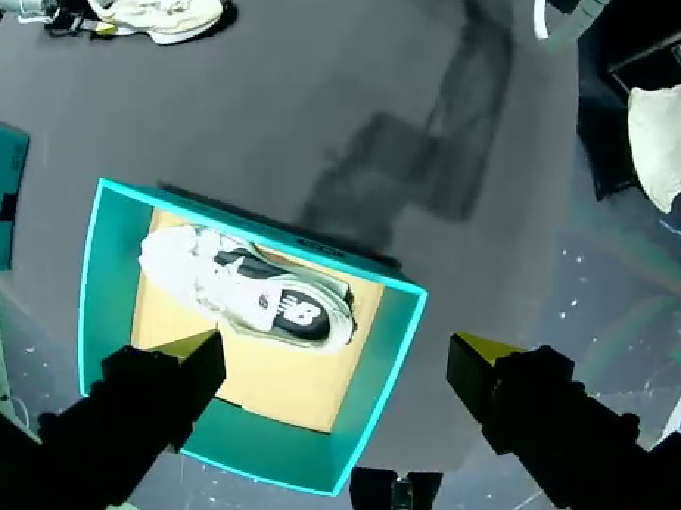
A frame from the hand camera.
From the viewpoint of this photo, the shoebox at (x=383, y=381) is 12.4 inches away.
Measured from the camera, point (x=419, y=208) is 16.7 inches away.
Between the shoebox at (x=383, y=381) and point (x=603, y=201), the distance is 64.1 inches.
The real-world distance between point (x=603, y=345) and point (x=398, y=314) is approximately 71.3 inches.
